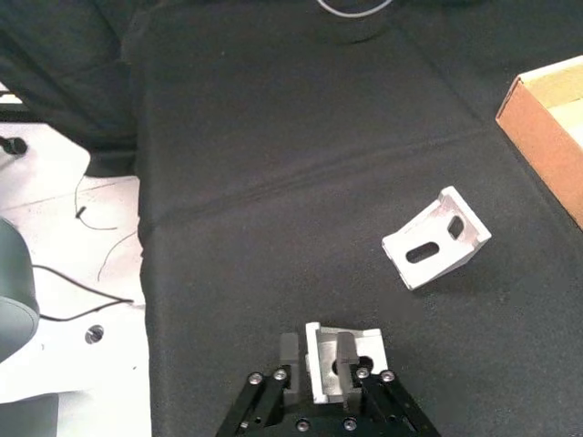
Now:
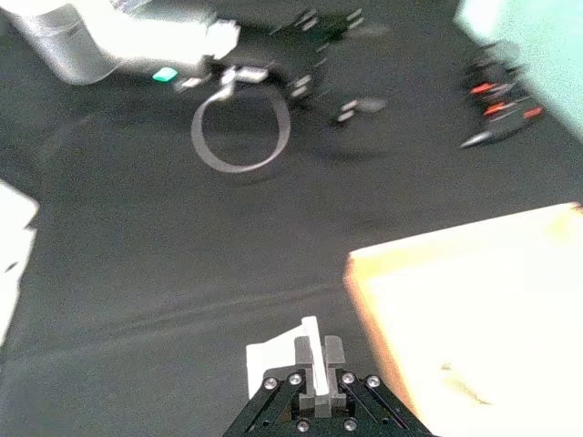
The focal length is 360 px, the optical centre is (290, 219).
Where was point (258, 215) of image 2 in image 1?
[379, 69]
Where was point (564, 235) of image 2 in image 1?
out of view
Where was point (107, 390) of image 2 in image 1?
[268, 242]
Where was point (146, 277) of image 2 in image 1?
[275, 139]
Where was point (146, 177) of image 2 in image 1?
[245, 49]
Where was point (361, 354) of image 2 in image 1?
[532, 188]
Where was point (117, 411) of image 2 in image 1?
[285, 260]
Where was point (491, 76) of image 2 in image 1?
out of view
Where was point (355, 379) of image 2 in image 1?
on the gripper
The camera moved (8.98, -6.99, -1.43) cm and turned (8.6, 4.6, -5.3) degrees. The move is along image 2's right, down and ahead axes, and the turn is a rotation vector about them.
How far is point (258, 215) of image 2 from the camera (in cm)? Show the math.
In image 1: (379, 69)
Lens distortion: small
With the camera's turn undone = (379, 69) rotated by (-8.6, -4.6, 5.3) degrees = (356, 138)
Disparity in x = 356 - 258 = 98 px
Pixels from centre = 356 - 290 = 66 px
Depth = (focal length * move right - pixels from centre * move ahead) / disparity = (360 * 8.98 - 66 * (-1.43)) / 98 = (3232.8 - (-94.38)) / 98 = 3327.18 / 98 = 34.0 cm
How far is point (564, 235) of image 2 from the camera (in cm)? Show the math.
In image 1: out of view, so can't triangulate
Depth by eye ≈ 31.2 cm
